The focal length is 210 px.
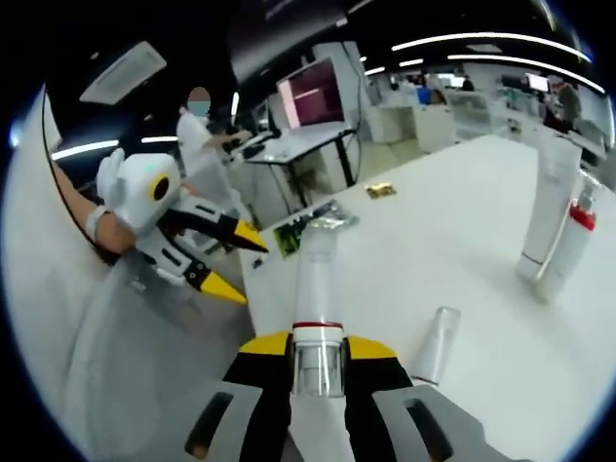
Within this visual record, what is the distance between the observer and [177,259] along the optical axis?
17.4cm

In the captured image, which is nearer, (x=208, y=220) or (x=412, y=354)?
(x=412, y=354)

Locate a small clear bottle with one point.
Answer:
[436, 342]

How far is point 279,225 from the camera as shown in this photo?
477 millimetres

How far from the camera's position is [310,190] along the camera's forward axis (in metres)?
2.062

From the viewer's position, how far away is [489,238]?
9.16 inches

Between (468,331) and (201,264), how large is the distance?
289 mm

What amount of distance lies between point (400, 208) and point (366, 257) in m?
0.146

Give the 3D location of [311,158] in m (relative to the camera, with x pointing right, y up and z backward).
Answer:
(0.027, 0.693, -1.888)

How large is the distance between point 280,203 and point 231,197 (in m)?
0.595

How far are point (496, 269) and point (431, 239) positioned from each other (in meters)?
0.119

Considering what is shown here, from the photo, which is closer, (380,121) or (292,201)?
(292,201)

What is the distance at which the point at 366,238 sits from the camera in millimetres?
338

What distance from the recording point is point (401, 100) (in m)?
2.338

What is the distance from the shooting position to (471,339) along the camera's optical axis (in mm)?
143

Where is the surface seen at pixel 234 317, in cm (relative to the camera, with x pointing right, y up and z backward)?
(-11.7, -13.3, -28.8)

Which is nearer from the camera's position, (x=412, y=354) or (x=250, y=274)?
(x=412, y=354)

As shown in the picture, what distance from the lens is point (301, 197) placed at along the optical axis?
178.1 cm
